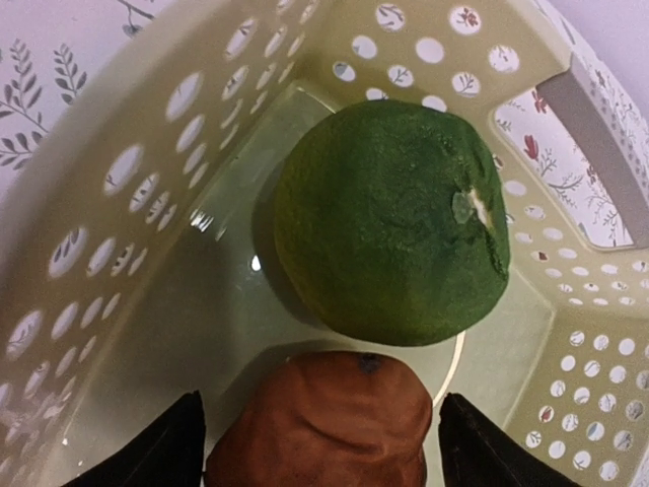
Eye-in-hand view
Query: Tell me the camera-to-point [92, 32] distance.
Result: Roughly 0.102 meters from the viewpoint.
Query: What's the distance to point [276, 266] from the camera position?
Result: Depth: 0.120 meters.
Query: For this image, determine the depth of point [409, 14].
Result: Maybe 0.077 meters.
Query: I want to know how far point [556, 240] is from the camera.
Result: The camera is 0.122 meters from point [556, 240].
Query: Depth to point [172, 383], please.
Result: The depth is 0.104 meters.
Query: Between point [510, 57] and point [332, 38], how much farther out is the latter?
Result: 0.025 meters farther.
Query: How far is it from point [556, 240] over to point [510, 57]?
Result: That's roughly 0.085 meters.
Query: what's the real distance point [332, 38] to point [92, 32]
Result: ~0.098 meters
